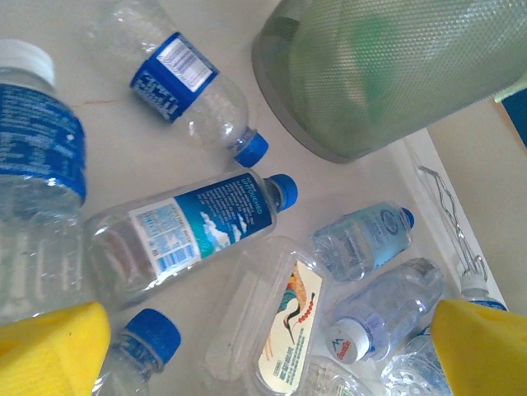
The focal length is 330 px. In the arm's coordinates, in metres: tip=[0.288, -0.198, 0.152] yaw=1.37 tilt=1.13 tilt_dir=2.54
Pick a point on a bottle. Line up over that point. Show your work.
Bottle: at (357, 243)
Going straight down, the gripper lands at: (144, 347)
Error right in the picture ≈ 0.161 m
Error up in the picture ≈ 0.089 m
Picture right, in the arm's axes = (cos(yaw), sin(yaw)) = (cos(1.37), sin(1.37)) = (0.199, 0.980)
Picture up, in the arm's axes = (-sin(yaw), cos(yaw)) = (-0.980, 0.199)
Move = error right · picture right + error up · picture up = 0.161 · (0.199, 0.980) + 0.089 · (-0.980, 0.199) = (-0.055, 0.175) m
Target = tip + move = (0.288, -0.198) + (-0.055, 0.175) = (0.233, -0.023) m
Distance to move = √((-0.055)² + 0.175²) = 0.183 m
Lined up before moving (within 0.02 m)? 0.183 ≥ 0.02, so no
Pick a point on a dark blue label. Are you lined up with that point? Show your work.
Dark blue label: at (173, 77)
Going straight down, the gripper lands at: (144, 347)
Error right in the picture ≈ -0.017 m, ignoring height (the point only appears right of the landing spot because of the viewpoint)
Error up in the picture ≈ 0.170 m
Picture right, in the arm's axes = (cos(yaw), sin(yaw)) = (cos(1.37), sin(1.37)) = (0.199, 0.980)
Picture up, in the arm's axes = (-sin(yaw), cos(yaw)) = (-0.980, 0.199)
Move = error right · picture right + error up · picture up = -0.017 · (0.199, 0.980) + 0.170 · (-0.980, 0.199) = (-0.170, 0.017) m
Target = tip + move = (0.288, -0.198) + (-0.170, 0.017) = (0.118, -0.181) m
Distance to move = √((-0.170)² + 0.017²) = 0.171 m
Lined up (within 0.02 m)? 0.171 ≥ 0.02, so no
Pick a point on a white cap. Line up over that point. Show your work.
White cap: at (19, 54)
Going straight down, the gripper lands at: (144, 347)
Error right in the picture ≈ -0.097 m
Error up in the picture ≈ 0.134 m
Picture right, in the arm's axes = (cos(yaw), sin(yaw)) = (cos(1.37), sin(1.37)) = (0.199, 0.980)
Picture up, in the arm's axes = (-sin(yaw), cos(yaw)) = (-0.980, 0.199)
Move = error right · picture right + error up · picture up = -0.097 · (0.199, 0.980) + 0.134 · (-0.980, 0.199) = (-0.151, -0.068) m
Target = tip + move = (0.288, -0.198) + (-0.151, -0.068) = (0.137, -0.266) m
Distance to move = √((-0.151)² + (-0.068)²) = 0.166 m
Lined up before moving (within 0.02 m)? 0.166 ≥ 0.02, so no
